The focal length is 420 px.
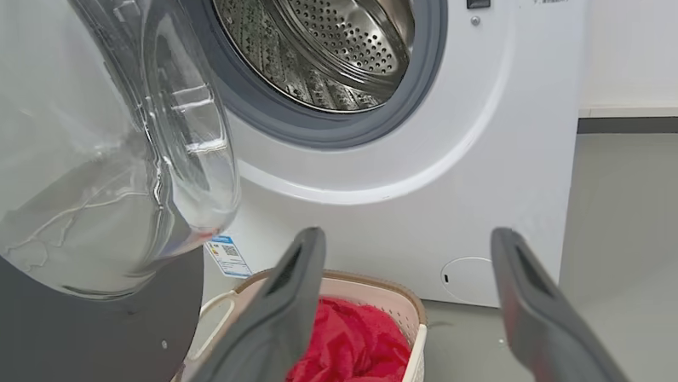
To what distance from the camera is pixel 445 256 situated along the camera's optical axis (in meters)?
0.588

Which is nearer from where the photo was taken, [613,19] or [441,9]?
[441,9]

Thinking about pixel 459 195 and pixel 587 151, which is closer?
pixel 459 195

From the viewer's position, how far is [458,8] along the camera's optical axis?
404 mm

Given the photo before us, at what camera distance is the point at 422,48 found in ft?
1.431

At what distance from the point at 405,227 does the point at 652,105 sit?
728 mm

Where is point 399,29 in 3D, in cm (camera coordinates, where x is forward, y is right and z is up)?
(80.9, 11.6, 30.7)

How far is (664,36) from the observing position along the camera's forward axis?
31.23 inches

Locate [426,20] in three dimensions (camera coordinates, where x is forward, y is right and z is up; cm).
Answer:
(41.8, 8.6, 16.8)

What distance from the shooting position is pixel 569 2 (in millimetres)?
343

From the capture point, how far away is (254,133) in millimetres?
603

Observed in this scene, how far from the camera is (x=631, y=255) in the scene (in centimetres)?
66.5

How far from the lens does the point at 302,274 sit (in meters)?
0.093

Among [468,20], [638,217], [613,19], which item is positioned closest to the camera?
[468,20]

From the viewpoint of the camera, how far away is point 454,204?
0.523 metres

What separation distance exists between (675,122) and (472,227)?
0.717 meters

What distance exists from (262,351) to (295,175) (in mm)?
544

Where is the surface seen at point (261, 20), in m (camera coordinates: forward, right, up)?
(0.843, -0.145, 0.323)

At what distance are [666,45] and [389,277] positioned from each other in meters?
0.761

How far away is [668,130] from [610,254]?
0.441 m

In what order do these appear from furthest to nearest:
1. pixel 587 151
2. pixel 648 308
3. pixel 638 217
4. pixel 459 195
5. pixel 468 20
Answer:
pixel 587 151 → pixel 638 217 → pixel 648 308 → pixel 459 195 → pixel 468 20

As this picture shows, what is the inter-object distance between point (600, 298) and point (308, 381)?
47.2 centimetres

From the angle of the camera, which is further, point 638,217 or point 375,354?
point 638,217
